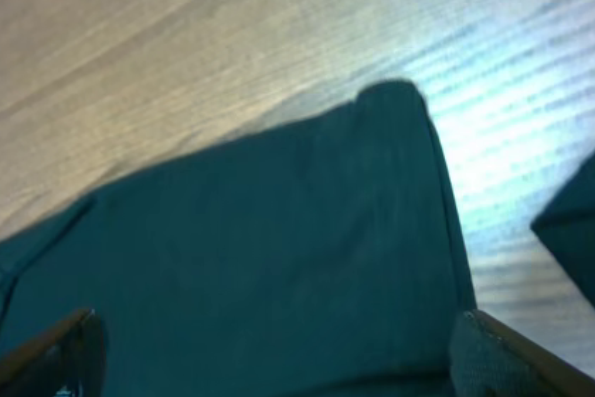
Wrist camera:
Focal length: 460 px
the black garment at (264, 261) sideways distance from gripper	left by 0.010 meters
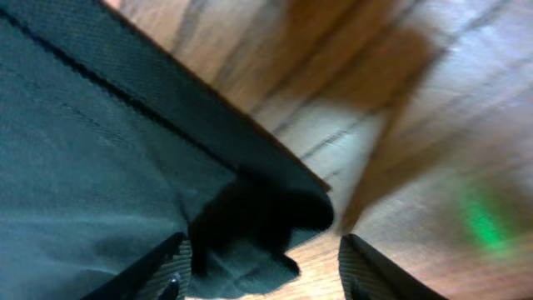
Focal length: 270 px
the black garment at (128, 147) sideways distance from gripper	left by 0.038 meters
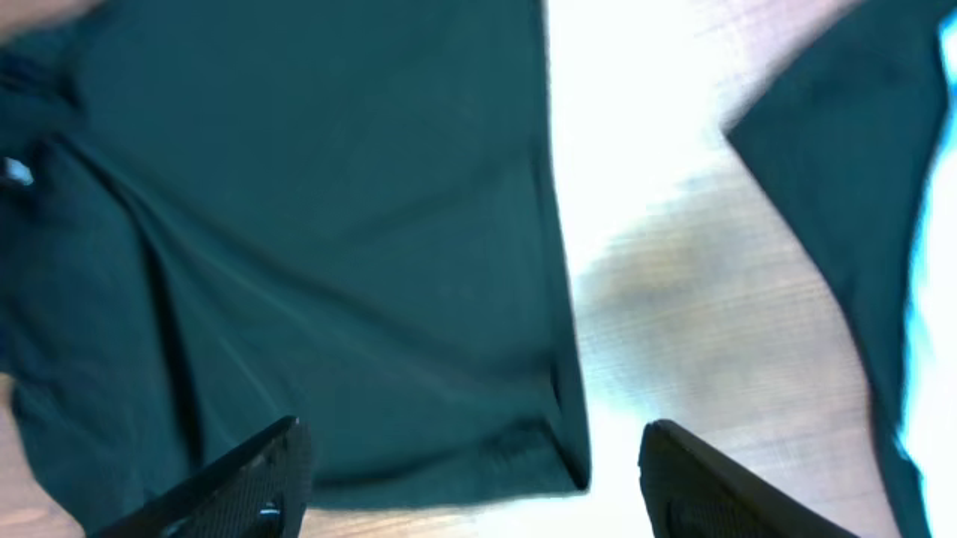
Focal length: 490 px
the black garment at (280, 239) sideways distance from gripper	left by 0.147 meters
